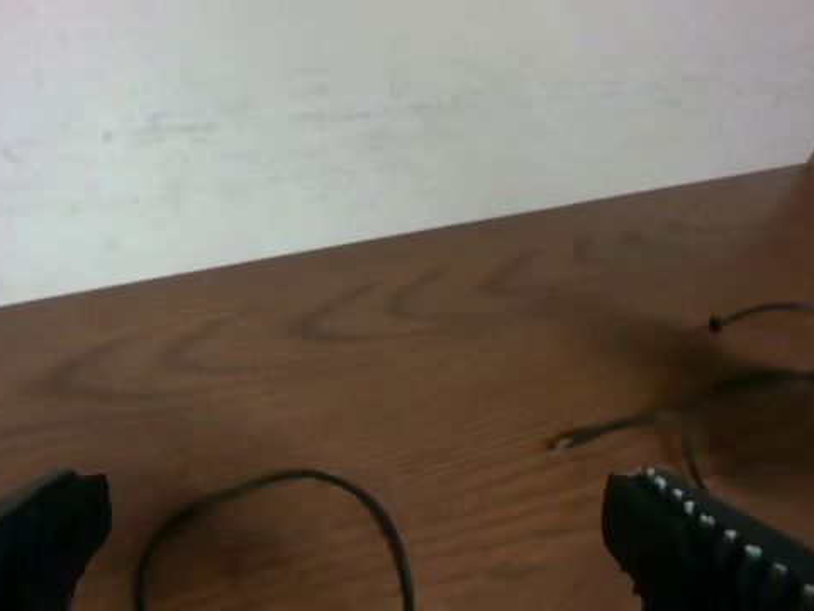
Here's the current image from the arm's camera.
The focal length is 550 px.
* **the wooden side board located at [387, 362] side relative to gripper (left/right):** right
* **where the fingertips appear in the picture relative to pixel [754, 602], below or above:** above
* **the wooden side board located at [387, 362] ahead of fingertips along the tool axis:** 33 centimeters
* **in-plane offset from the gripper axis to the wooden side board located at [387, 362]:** right by 2 centimeters, then down by 18 centimeters
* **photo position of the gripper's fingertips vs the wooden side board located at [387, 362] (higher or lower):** lower
